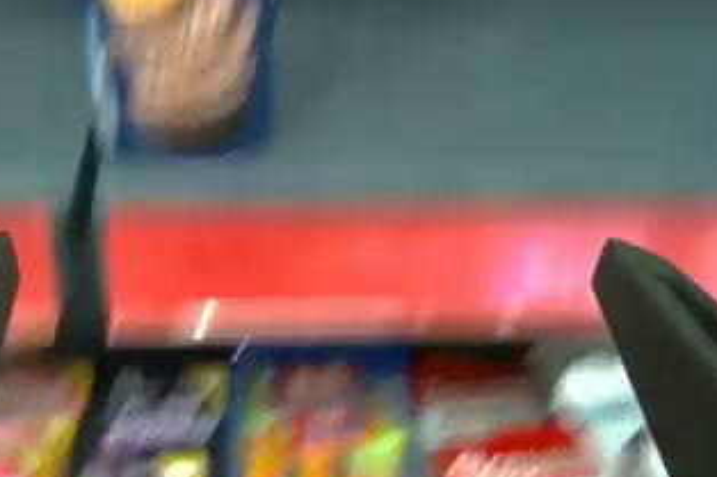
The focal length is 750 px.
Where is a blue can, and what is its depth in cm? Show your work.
Position in the image: (183, 10)
Opposite edges: (87, 11), (272, 11)
Span in pixels = 272 - 87 = 185 px
Actual span ≈ 5.7 cm
Depth = focal length × actual span / span in pixels = 750 × 5.7 / 185 = 23.1 cm
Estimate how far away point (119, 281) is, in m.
0.252
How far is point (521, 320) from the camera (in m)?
0.259
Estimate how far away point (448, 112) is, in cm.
27.9
